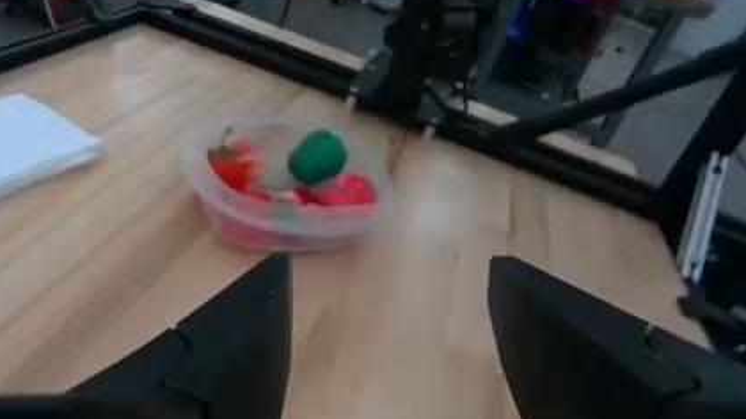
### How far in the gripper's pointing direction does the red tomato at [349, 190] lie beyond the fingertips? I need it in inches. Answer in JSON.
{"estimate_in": 13.5}

